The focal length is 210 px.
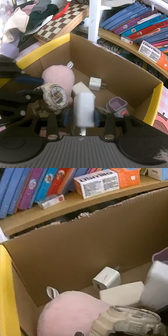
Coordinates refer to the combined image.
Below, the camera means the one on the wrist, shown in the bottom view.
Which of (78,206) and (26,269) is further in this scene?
(78,206)

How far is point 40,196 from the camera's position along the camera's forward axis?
1.556ft

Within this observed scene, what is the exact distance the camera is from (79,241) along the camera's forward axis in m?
0.25

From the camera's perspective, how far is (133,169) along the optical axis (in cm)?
45.5

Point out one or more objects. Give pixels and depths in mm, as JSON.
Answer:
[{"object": "cream wristwatch", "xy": [130, 320], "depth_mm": 132}, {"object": "open cardboard box", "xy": [4, 289], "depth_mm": 165}]

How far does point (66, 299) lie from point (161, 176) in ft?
1.35

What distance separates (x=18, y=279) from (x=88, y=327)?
0.11m

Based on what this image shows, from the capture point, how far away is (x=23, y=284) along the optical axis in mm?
252

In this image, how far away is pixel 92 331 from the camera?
0.13 metres

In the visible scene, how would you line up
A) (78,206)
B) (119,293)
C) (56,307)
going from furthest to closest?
(78,206), (119,293), (56,307)

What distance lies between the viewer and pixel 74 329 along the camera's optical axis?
0.17m

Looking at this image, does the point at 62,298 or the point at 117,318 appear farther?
the point at 62,298

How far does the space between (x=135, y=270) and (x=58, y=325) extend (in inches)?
6.48

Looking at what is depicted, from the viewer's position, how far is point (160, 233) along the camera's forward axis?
282mm

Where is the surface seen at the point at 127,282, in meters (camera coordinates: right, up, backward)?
(0.061, -0.043, -0.288)

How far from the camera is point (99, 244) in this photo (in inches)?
10.27

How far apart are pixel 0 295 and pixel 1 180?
1.175 ft

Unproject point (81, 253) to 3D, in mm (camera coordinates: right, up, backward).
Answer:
(-3, -2, -260)
